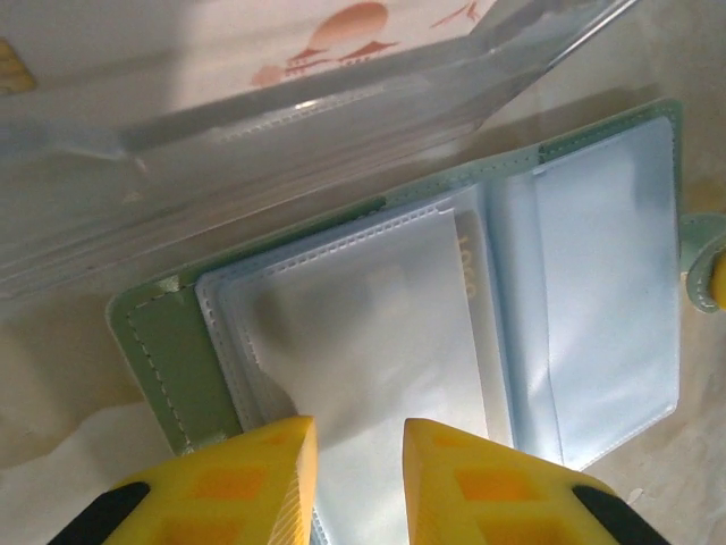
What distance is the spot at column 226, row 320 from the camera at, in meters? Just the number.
0.081
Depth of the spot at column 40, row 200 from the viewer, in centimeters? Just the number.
7.1
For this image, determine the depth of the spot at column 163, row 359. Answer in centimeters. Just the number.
8.6
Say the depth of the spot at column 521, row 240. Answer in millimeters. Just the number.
106
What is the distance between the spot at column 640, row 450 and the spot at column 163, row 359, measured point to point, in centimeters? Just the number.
18.2
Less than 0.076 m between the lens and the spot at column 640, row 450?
No
